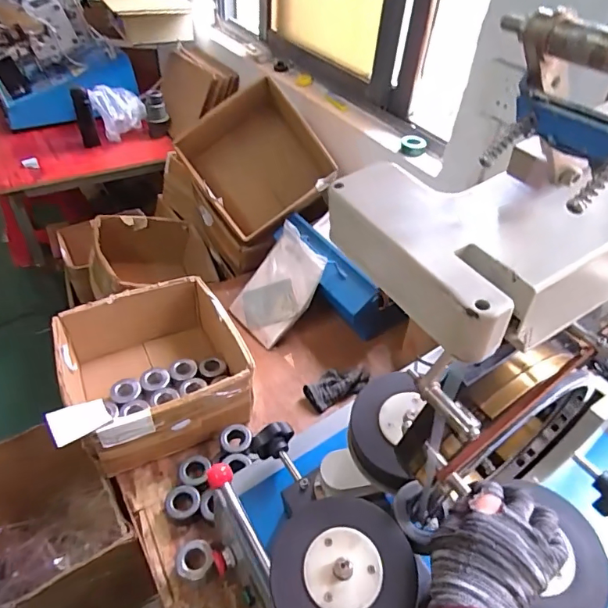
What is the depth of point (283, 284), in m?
1.164
